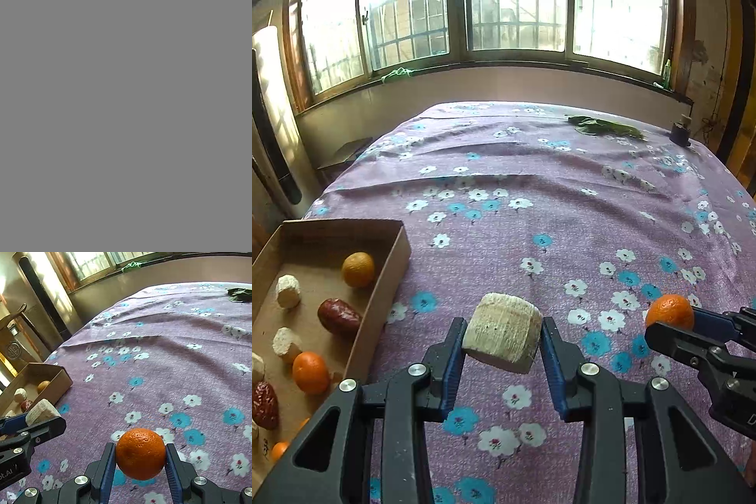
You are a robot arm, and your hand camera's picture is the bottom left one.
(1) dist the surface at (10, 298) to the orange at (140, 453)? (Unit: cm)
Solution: About 231.1 cm.
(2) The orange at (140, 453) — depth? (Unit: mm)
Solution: About 97 mm.
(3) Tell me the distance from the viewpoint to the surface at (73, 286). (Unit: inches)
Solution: About 73.7 in.
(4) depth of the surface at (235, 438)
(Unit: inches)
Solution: About 5.0 in.
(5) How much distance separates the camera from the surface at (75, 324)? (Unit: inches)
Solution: About 76.1 in.
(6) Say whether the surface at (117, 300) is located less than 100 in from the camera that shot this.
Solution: Yes.
